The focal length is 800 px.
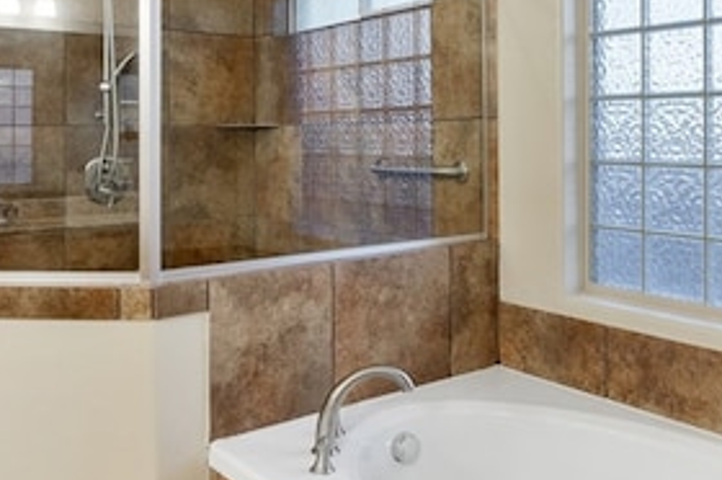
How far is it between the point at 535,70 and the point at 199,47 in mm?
988

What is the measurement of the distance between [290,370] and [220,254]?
349 mm

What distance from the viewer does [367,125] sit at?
261 cm

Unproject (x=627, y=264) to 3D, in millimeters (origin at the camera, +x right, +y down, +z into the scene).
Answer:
(778, 66, 2278)

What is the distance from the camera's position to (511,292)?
2519mm

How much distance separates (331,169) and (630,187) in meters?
0.94

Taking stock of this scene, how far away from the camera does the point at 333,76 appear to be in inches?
103

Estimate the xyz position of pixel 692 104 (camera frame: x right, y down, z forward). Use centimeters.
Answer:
(90, -37, 207)

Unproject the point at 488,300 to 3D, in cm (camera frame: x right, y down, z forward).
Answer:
(41, 19, 255)

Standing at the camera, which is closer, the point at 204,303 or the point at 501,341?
the point at 204,303

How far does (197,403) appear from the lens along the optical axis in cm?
200

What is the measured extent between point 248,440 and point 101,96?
38.9 inches

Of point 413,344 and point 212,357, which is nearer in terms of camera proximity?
point 212,357

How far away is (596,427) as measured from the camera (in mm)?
2057

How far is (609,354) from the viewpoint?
2224mm

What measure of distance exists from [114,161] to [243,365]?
0.63 meters

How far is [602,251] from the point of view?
7.69ft

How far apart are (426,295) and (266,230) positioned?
0.51 metres

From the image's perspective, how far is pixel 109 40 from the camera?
219 cm

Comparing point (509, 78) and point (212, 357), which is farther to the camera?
point (509, 78)

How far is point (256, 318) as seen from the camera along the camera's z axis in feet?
6.74
